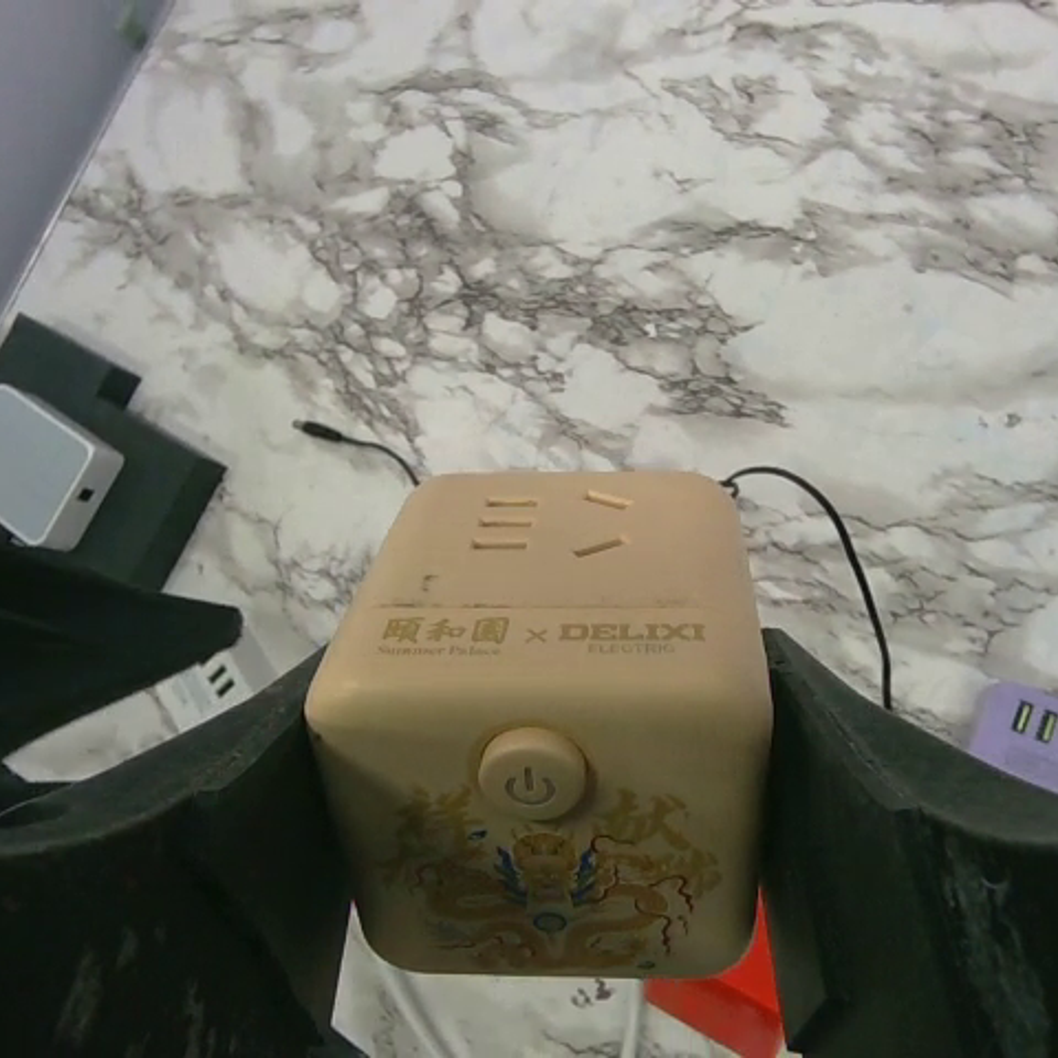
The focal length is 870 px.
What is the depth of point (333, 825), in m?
0.11
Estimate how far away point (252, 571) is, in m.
0.51
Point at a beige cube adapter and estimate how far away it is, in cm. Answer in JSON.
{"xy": [538, 706], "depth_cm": 10.0}
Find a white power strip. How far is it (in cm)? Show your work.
Location: (234, 673)
Opposite edges: (170, 714), (262, 653)
Apparent size = sqrt((262 - 170)^2 + (714 - 653)^2) = 110 px
Real size: about 6.6 cm
Depth = focal length * real size / apparent size = 870 * 6.6 / 110 = 52.2 cm
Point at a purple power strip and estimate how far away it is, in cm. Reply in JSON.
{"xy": [1052, 743], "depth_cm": 34.3}
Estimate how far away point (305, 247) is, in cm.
54.7
